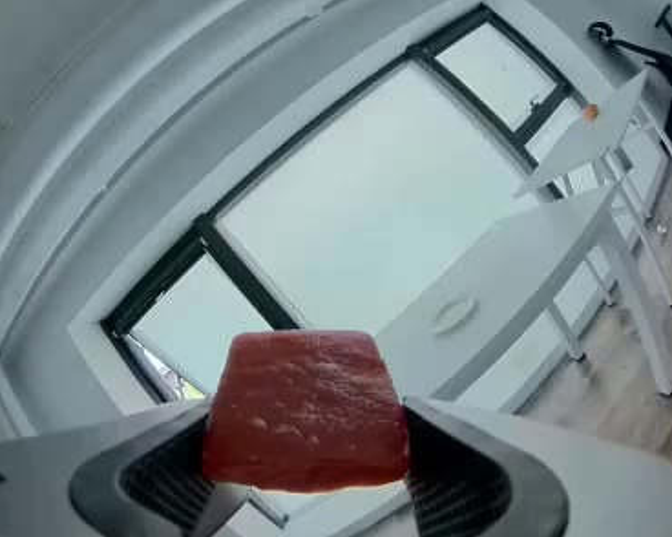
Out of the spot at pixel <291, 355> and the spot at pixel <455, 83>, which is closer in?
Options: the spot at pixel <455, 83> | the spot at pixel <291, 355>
the spot at pixel <291, 355>
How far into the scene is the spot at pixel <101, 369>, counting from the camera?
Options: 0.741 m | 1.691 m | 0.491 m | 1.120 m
1.120 m
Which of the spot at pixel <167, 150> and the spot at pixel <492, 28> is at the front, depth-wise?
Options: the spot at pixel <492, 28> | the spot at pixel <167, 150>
the spot at pixel <167, 150>
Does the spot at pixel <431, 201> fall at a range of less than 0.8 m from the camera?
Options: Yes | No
No
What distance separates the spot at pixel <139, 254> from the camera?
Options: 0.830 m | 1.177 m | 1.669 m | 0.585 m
1.177 m
